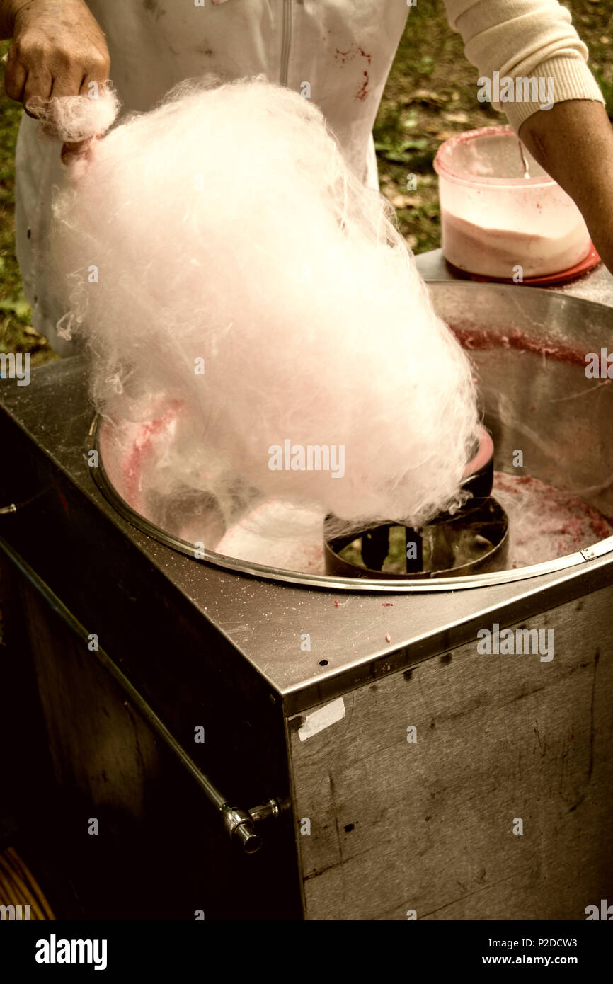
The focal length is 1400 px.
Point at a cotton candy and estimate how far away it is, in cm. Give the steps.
Location: (260, 311)
Edges: (114, 130), (425, 519)
Size in pixels = √((425 - 114)² + (519 - 130)²) = 498 px
True size ≈ 39.8 cm
Depth = focal length · true size / size in pixels = 1400 · 39.8 / 498 = 111.9 cm
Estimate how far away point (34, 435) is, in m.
1.30
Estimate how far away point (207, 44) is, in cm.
139.0
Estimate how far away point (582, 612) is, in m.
1.11
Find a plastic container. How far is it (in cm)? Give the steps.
Location: (505, 209)
Edges: (444, 144), (560, 270)
Size in pixels = √((560 - 444)² + (270 - 144)²) = 171 px
True size ≈ 19.1 cm
Depth = focal length · true size / size in pixels = 1400 · 19.1 / 171 = 156.4 cm
